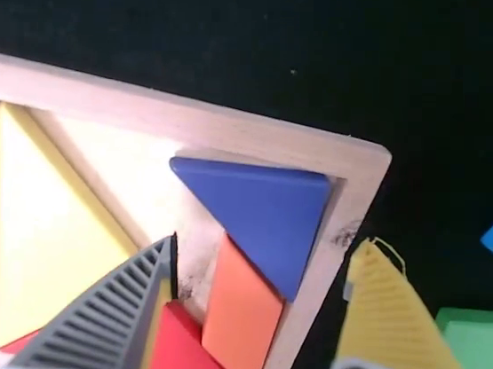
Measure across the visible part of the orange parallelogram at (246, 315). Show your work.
Real size ≈ 3.0 cm
Endpoints: (207, 307), (278, 322)
Size in the image = √((278 − 207)² + (322 − 307)²) = 73 px
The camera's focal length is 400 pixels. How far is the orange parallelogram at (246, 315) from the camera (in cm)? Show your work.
Distance = focal length × real size ÷ size in the image = 400 × 3.0 ÷ 73 = 16.4 cm
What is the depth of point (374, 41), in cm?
12.3
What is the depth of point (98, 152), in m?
0.14
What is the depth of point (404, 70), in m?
0.13
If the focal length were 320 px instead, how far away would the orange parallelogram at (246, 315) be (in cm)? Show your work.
Distance = focal length × real size ÷ size in the image = 320 × 3.0 ÷ 73 = 13.2 cm
